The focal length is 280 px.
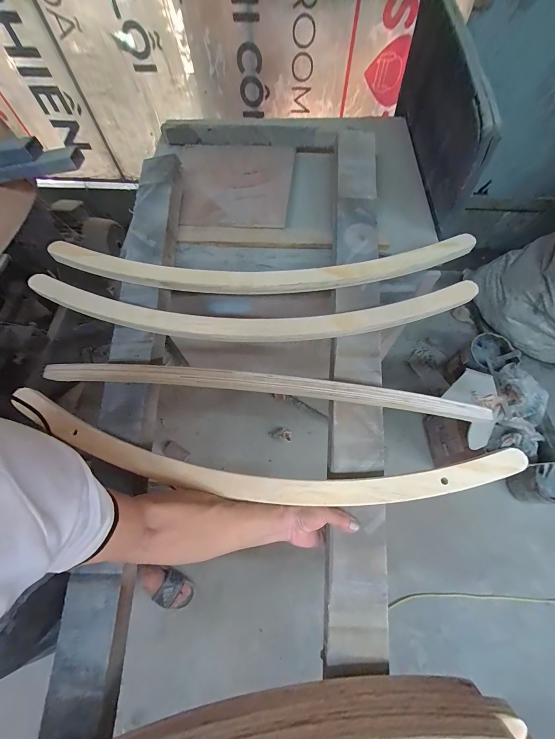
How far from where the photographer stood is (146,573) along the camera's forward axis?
0.99 meters

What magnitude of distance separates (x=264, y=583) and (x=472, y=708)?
0.88 metres

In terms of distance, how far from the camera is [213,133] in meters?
0.81

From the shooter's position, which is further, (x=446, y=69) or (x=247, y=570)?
(x=247, y=570)

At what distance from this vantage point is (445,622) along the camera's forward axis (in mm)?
1008

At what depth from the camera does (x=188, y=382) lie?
18.85 inches

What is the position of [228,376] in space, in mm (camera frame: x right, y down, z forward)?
(-80, 12, 466)

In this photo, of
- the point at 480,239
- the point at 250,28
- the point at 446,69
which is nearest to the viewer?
the point at 446,69

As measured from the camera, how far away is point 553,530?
3.574 ft

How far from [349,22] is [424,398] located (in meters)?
1.19

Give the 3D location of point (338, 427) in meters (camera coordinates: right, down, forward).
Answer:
(0.109, 0.105, 0.509)

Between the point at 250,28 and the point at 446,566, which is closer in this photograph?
the point at 250,28

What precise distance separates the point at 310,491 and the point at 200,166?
932mm

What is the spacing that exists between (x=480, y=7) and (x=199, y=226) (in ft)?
3.43

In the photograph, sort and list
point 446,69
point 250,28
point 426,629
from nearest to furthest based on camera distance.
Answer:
point 446,69
point 250,28
point 426,629

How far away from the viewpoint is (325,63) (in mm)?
963

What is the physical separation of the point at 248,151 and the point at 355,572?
1.01 meters

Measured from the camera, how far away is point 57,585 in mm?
565

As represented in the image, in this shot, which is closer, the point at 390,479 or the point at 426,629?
the point at 390,479

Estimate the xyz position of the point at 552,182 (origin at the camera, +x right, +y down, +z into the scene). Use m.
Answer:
(1.224, -0.836, 1.269)

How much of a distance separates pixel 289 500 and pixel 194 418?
3.073ft

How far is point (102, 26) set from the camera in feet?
3.83

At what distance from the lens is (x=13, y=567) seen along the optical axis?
0.19 meters
